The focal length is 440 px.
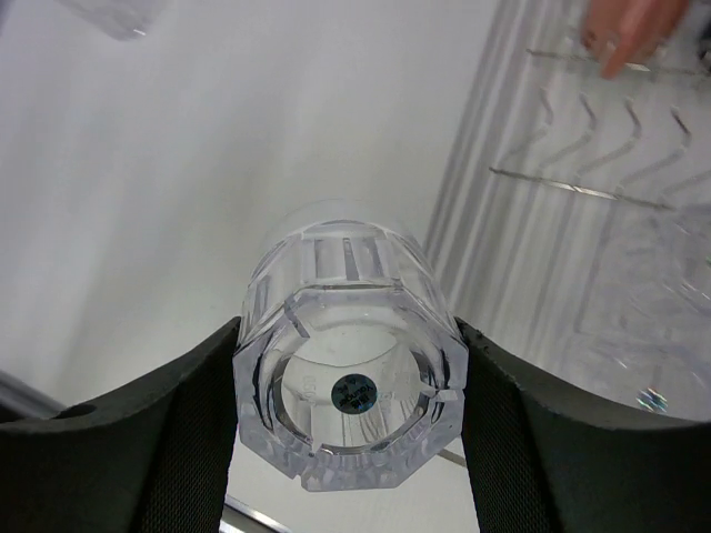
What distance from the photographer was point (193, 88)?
1.617ft

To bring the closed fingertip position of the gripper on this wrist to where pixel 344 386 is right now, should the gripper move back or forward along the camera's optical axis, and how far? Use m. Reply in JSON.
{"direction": "back", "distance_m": 0.038}

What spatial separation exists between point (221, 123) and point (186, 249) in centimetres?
14.3

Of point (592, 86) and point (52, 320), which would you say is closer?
point (592, 86)

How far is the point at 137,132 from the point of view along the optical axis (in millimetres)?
508

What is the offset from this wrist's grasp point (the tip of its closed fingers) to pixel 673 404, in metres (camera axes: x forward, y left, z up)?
(0.085, -0.177, -0.054)

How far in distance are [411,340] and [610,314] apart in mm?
303

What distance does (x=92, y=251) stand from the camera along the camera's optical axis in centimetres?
50.3

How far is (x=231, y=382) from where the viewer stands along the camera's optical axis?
117 millimetres

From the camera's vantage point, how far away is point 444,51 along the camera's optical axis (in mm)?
413

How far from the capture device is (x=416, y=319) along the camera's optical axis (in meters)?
0.108

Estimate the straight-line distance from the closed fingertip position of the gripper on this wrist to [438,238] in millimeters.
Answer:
259

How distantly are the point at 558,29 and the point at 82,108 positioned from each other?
0.546 m

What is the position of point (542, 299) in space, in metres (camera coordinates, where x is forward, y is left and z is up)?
(0.360, -0.158, -0.026)

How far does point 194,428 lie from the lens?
0.093m

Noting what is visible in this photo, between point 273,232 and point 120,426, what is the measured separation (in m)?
0.381

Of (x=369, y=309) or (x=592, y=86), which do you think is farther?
(x=592, y=86)

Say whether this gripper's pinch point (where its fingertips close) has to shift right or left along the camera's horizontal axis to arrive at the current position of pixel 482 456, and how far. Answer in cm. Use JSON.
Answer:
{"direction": "right", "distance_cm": 3.3}

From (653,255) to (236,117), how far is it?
407mm

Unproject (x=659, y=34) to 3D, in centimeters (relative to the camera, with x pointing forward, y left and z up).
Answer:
(30.4, -21.6, 16.5)

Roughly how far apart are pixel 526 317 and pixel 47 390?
20.70 inches

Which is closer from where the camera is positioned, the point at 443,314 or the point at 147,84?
the point at 443,314

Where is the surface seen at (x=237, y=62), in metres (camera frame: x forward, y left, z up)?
(0.480, 0.129, 0.228)

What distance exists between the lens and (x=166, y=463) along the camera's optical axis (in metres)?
0.079

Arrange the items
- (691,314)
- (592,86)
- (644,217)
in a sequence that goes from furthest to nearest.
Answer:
1. (592,86)
2. (644,217)
3. (691,314)

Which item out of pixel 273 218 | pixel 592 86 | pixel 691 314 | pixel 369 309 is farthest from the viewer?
pixel 273 218

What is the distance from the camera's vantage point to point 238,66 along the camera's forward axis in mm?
479
